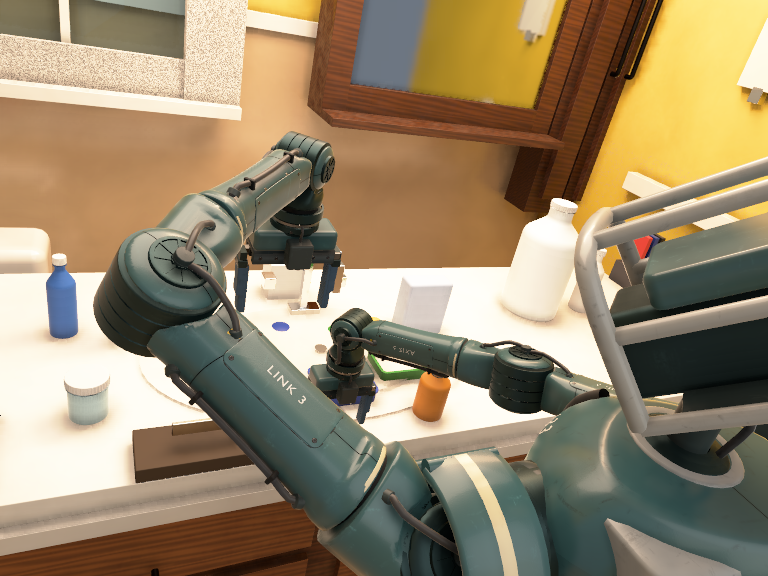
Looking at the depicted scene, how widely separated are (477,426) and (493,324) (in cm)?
48.7

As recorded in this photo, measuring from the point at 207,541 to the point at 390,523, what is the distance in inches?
30.91

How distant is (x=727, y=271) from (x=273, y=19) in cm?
187.0

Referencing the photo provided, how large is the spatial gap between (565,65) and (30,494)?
2227 mm

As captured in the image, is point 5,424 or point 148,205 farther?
point 148,205

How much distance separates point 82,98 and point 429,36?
114.5 cm

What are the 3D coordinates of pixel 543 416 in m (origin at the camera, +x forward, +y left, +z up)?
(1.356, -0.376, -0.303)

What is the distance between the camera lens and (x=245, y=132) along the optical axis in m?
2.111

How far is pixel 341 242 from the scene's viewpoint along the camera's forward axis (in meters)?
2.513

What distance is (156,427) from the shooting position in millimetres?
1045

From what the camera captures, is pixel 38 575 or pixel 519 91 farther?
pixel 519 91

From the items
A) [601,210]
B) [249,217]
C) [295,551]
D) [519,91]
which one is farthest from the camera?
[519,91]

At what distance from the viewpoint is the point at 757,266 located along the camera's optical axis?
0.403 meters

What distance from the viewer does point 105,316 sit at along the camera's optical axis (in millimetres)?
445

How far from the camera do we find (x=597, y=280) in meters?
0.424

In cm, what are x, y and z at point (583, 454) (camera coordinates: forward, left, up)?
(49.9, -17.3, -14.4)

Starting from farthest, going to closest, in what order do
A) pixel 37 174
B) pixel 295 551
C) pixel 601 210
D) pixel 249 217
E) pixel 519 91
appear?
pixel 519 91
pixel 37 174
pixel 295 551
pixel 249 217
pixel 601 210

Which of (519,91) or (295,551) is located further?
(519,91)

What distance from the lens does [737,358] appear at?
0.438 meters

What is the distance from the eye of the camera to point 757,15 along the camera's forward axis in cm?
190.4

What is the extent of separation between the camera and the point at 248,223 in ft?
1.858

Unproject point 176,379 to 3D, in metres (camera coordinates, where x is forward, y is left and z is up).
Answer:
(0.442, 0.160, -0.070)

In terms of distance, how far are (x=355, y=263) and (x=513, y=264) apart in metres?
0.983
